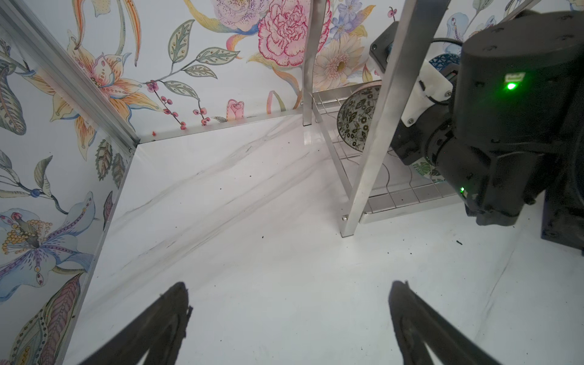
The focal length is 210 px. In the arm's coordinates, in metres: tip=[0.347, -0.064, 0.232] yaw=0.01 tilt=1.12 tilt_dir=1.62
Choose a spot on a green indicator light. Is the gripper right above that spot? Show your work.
Green indicator light: pixel (511, 86)
Going straight down, the gripper lands at: (300, 327)
Gap right in the picture ≈ 0.132 m
Gap up in the picture ≈ 0.091 m
Picture right, in the arm's axes = (cos(yaw), sin(yaw)) = (cos(0.01), sin(0.01)) = (1.000, 0.010)
Picture up, in the arm's axes = (-sin(yaw), cos(yaw)) = (-0.010, 1.000)
Move = gap right × picture right + gap up × picture up = 0.132 × (1.000, 0.010) + 0.091 × (-0.010, 1.000) = (0.131, 0.092) m
Target = tip + move = (0.347, -0.064) + (0.131, 0.092) = (0.478, 0.028) m
Length of the move = √(0.131² + 0.092²) = 0.160 m
Lined up (within 0.02 m)? 0.160 ≥ 0.02, so no
